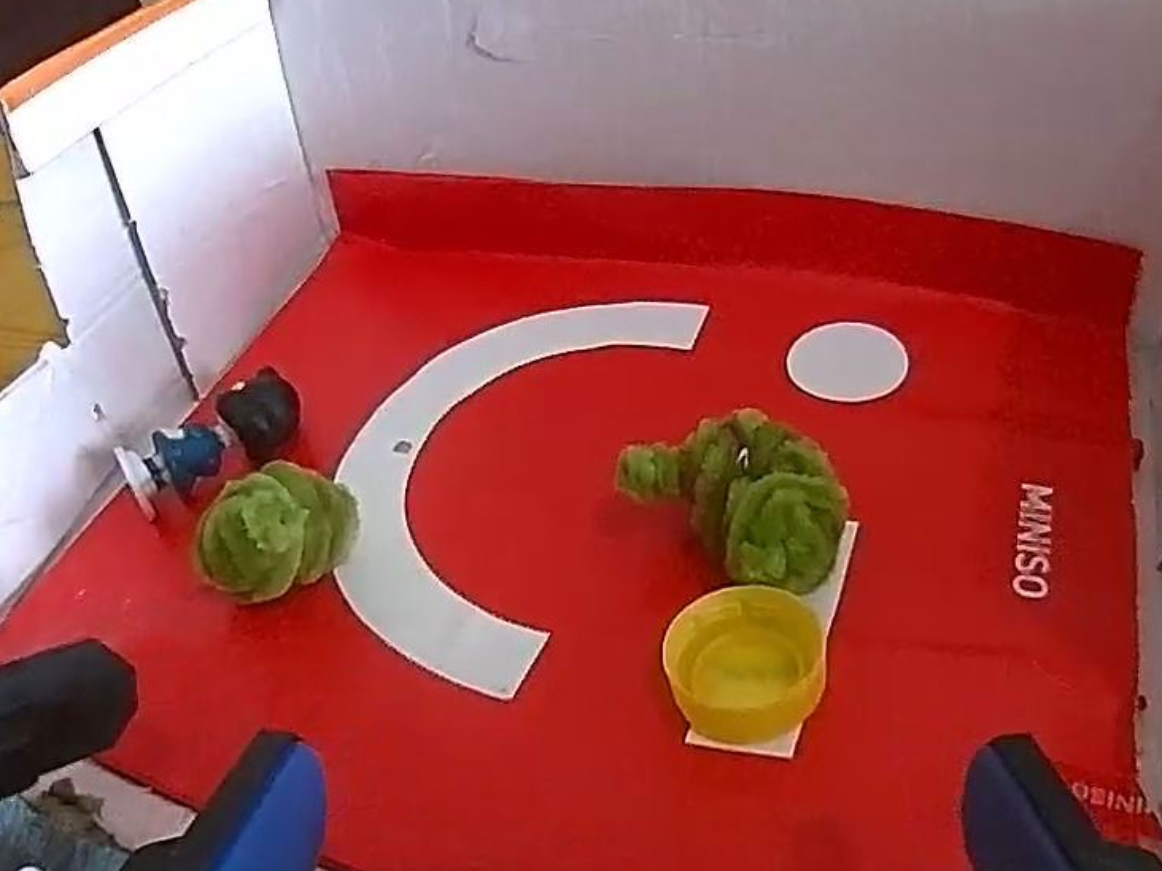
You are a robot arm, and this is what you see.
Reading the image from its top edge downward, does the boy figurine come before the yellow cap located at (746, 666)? Yes.
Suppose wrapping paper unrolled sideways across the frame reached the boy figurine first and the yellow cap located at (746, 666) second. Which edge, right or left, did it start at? Left.
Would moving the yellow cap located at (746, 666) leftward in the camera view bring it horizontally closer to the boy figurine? Yes.
